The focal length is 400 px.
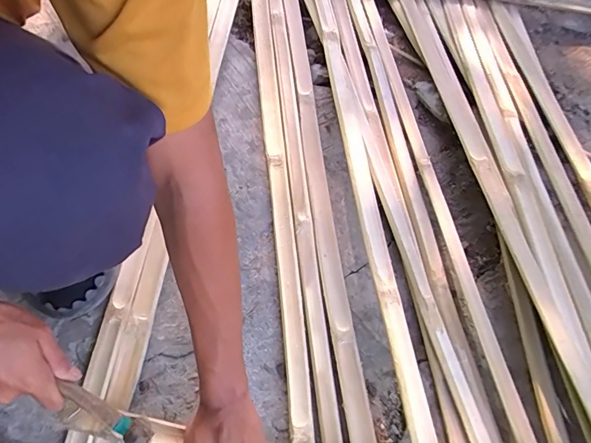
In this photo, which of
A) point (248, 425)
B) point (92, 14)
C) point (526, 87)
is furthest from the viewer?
point (526, 87)

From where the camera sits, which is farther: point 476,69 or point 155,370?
point 476,69

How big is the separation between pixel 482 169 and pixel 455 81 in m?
0.197

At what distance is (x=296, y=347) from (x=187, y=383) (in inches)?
5.83

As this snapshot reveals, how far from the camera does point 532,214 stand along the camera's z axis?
0.572 meters

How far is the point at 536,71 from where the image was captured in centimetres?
74.2

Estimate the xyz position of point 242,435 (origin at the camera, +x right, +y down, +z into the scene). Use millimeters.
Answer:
(-60, 239, 452)

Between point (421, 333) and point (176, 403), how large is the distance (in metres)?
0.332

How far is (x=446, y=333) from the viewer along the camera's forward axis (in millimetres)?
533

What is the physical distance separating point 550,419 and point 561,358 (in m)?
0.082

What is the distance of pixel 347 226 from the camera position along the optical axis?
60.0cm

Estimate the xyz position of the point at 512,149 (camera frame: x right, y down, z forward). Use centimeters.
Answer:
(33.7, -11.3, 63.5)

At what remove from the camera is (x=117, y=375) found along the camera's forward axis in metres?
0.503

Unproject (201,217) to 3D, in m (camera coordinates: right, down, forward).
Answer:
(-0.080, -0.004, 0.337)

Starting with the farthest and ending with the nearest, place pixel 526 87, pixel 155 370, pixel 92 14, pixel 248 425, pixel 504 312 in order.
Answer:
pixel 526 87, pixel 504 312, pixel 155 370, pixel 248 425, pixel 92 14

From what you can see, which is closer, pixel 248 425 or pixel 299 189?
pixel 248 425

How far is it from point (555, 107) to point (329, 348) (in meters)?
0.563

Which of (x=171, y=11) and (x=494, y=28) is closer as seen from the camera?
(x=171, y=11)

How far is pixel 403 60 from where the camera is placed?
744 millimetres

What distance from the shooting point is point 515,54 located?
0.738 m

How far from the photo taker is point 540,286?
0.518m

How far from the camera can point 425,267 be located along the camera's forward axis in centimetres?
56.4

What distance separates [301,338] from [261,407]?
0.099 meters
